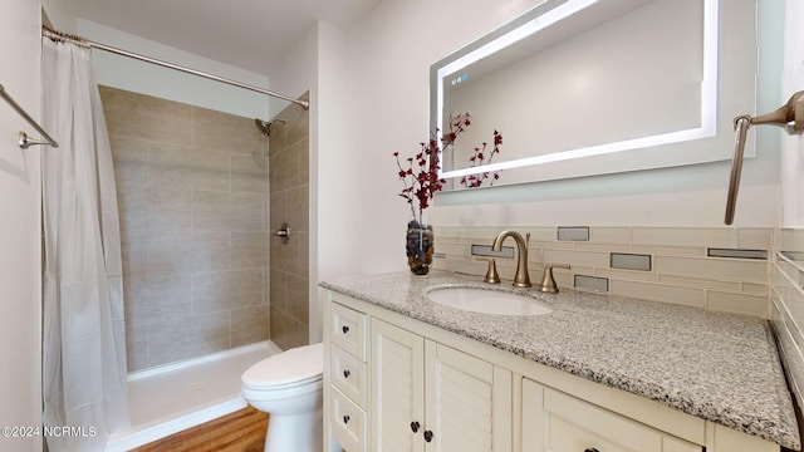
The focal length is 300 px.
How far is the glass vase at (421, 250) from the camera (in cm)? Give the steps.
Opposite edges: (416, 220), (416, 275)
Actual span: about 23.3 cm
Span in pixels = 275 - 220 = 55 px
Depth = focal length * actual span / span in pixels = 300 * 23.3 / 55 = 127.1 cm
